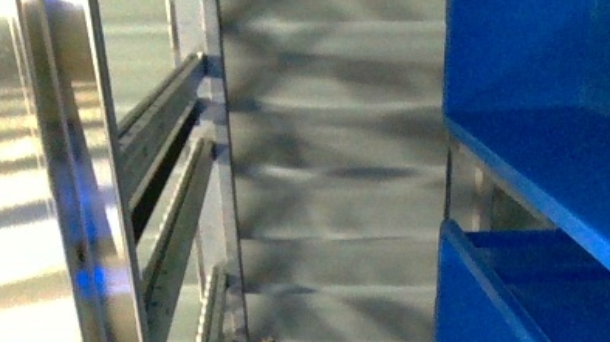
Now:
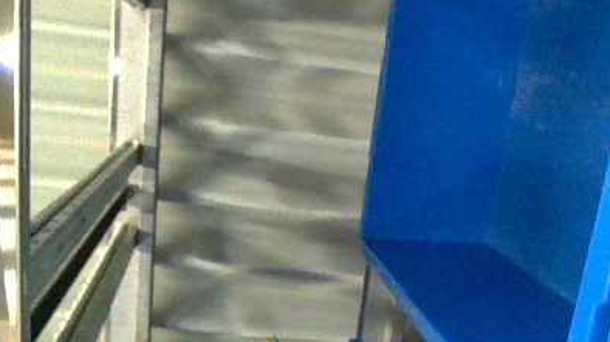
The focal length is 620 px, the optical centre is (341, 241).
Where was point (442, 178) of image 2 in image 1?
[527, 39]
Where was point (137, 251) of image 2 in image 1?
[216, 164]
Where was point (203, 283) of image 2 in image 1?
[284, 191]
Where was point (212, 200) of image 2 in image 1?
[282, 105]
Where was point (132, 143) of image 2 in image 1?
[196, 54]
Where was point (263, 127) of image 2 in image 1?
[326, 22]
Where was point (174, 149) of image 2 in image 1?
[236, 57]
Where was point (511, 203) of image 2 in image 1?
[607, 57]
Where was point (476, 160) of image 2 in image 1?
[564, 13]
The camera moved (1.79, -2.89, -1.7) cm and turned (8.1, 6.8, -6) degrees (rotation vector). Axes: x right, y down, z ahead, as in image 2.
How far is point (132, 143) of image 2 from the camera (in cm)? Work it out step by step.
In image 1: (196, 54)
Lens distortion: small
Corrected for the turn = (196, 54) rotated by (-8.1, -6.8, 6) degrees = (138, 124)
Disparity in y = 124 − 143 = -19 px
Pixels from centre = 124 − 241 = -117 px
Depth = (focal length × move down − pixels from centre × move ahead) / disparity = (620 × (-2.89) − (-117) × (-1.7)) / (-19) = (-1791.8 − 198.9) / (-19) = -1990.7 / (-19) = 104.8 cm
